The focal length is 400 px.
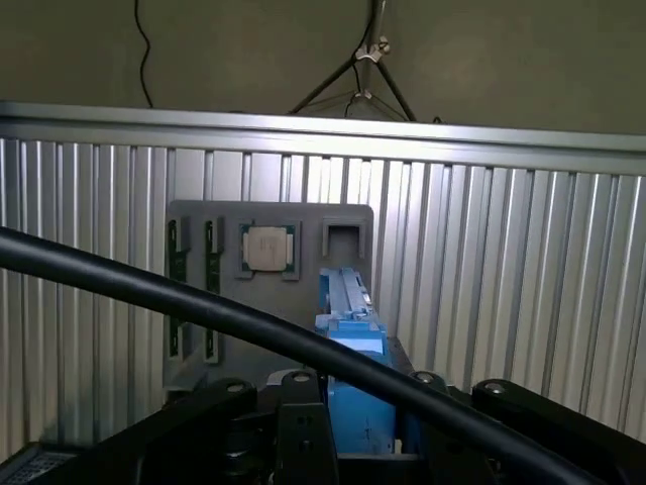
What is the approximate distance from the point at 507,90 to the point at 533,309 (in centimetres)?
105.6

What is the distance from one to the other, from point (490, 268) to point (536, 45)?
115.4 centimetres

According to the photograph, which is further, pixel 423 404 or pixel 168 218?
pixel 168 218

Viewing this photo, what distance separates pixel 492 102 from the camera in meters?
1.23

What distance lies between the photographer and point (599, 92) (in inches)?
47.79

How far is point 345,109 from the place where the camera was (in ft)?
3.72

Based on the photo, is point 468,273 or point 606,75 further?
point 606,75

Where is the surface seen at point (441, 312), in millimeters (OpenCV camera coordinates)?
(120, 66, 400)

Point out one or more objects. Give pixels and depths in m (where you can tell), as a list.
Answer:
- slatted tabletop [505, 304]: 0.396 m
- black cable [150, 287]

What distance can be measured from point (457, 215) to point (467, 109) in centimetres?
97.7

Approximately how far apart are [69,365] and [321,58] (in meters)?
1.08

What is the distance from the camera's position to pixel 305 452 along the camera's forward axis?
7.6 centimetres

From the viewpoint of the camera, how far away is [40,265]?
6.8cm

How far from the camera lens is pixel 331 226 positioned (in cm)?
38.8

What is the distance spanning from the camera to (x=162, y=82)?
1226mm

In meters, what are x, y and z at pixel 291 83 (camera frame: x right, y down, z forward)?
(-0.096, -0.499, 1.210)

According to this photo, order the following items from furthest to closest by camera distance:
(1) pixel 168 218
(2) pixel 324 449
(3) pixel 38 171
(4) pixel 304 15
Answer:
(4) pixel 304 15
(3) pixel 38 171
(1) pixel 168 218
(2) pixel 324 449

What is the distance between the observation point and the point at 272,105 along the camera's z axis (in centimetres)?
121.3
